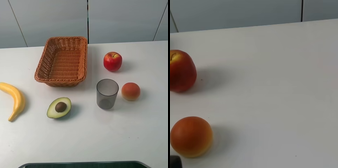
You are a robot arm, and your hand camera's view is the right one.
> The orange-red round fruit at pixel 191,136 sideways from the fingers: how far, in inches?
left: 4.8 inches
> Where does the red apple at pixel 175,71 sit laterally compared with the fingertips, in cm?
left: 17.5 centimeters
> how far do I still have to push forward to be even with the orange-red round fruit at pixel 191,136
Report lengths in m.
about 0.240 meters
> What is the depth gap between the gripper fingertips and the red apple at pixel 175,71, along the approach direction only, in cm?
about 36.6 centimeters
